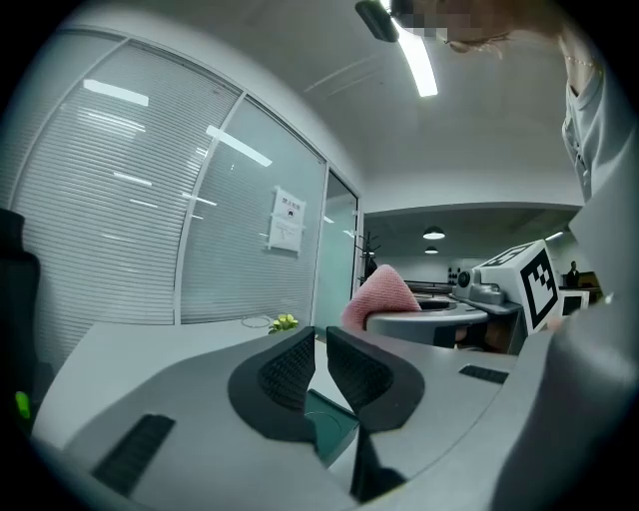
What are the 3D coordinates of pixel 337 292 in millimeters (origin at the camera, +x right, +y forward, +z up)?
(243, 1917, -493)

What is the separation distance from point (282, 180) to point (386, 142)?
2.31 meters

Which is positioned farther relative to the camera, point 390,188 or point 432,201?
point 390,188

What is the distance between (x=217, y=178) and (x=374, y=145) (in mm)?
2704

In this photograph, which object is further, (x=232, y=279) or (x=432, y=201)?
(x=432, y=201)

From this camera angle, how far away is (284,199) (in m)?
1.09

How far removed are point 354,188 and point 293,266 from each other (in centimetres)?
154.9

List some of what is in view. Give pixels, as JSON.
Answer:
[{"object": "box", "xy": [334, 426]}]

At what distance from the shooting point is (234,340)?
56.4 cm

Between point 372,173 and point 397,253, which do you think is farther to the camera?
point 397,253

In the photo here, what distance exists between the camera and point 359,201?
2213mm

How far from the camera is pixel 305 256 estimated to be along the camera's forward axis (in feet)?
4.24

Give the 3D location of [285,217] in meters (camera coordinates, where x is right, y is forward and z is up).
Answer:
(-0.258, 1.105, 0.288)

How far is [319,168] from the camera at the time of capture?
1406 mm

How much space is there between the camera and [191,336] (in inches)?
19.34

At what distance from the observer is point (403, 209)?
196.2 cm

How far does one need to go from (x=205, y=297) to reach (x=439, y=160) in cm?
306.1

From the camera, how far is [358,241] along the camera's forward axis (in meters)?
2.15
